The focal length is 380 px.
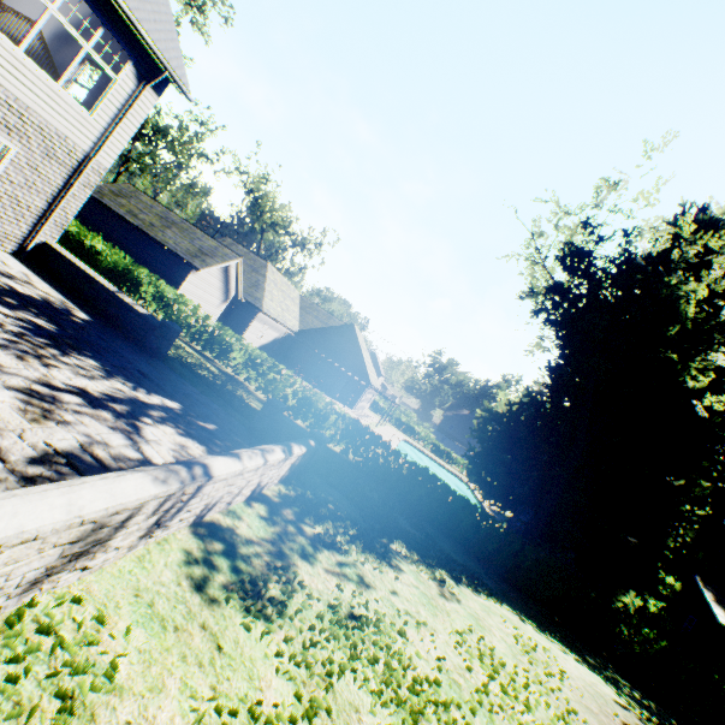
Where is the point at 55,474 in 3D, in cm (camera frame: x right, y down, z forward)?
(-329, 120, 413)

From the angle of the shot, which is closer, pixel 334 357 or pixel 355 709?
pixel 355 709

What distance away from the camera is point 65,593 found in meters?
3.08

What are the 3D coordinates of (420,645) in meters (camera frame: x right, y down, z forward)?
(0.86, 4.21, 5.76)

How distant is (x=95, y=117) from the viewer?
1044cm

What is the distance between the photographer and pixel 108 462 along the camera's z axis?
16.1 ft

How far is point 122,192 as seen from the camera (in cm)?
2737

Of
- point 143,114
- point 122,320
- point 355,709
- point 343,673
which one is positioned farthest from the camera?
point 143,114

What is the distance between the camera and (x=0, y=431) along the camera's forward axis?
4.21 metres

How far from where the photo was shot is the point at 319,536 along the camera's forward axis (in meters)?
6.70

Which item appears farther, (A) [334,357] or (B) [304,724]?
(A) [334,357]

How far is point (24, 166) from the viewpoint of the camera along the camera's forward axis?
32.0 feet

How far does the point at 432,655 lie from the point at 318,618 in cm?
217

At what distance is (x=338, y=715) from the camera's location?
3698 mm

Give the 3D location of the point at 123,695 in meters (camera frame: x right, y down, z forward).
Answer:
(-1.65, 2.30, 2.67)

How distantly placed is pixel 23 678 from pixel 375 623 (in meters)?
4.15

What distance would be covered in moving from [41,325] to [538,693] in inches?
447

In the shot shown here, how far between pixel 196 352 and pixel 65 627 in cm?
1683

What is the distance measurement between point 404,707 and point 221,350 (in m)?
17.4

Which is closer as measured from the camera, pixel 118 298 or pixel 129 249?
pixel 118 298

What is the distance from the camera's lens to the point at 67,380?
6169 millimetres

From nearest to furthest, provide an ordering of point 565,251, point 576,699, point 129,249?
point 576,699, point 565,251, point 129,249

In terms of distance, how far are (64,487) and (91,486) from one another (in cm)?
20
